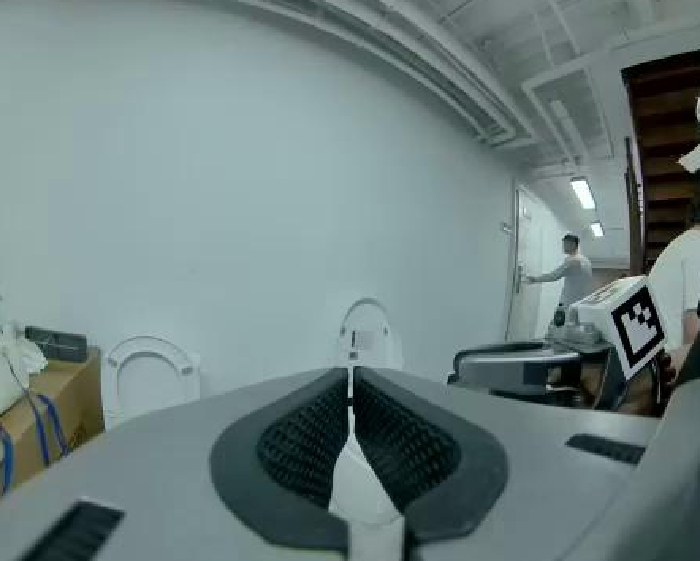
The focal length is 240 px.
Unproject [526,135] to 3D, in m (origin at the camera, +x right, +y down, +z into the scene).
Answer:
(1.671, -1.320, 1.697)

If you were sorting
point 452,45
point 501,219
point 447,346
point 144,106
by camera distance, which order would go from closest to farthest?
1. point 144,106
2. point 452,45
3. point 447,346
4. point 501,219

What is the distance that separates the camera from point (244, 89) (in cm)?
94.8

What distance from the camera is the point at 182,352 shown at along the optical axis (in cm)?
77.9

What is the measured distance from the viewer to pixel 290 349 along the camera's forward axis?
48.27 inches

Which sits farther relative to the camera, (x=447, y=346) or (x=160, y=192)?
(x=447, y=346)

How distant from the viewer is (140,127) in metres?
0.745

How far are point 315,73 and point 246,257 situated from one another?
3.797 feet

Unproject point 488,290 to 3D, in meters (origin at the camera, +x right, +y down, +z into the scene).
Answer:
(1.333, 0.121, 2.134)

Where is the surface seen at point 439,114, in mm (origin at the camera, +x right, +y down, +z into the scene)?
(756, -1370, 1653)

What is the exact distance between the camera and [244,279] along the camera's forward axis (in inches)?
42.49

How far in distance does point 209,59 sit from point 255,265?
112.1cm

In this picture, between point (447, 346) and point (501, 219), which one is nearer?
point (447, 346)

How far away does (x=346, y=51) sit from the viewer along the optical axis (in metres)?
1.187

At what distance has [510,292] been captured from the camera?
2406 millimetres

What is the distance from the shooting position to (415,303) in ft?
5.381

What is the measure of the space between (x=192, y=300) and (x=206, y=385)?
0.422 m

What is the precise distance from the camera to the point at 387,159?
1422 millimetres

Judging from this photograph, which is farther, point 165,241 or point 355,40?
point 355,40

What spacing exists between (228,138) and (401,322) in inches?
57.88

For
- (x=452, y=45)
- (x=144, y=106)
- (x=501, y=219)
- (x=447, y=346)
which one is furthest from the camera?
(x=501, y=219)

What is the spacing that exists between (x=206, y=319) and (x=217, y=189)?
600 millimetres

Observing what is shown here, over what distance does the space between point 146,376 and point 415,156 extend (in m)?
1.937
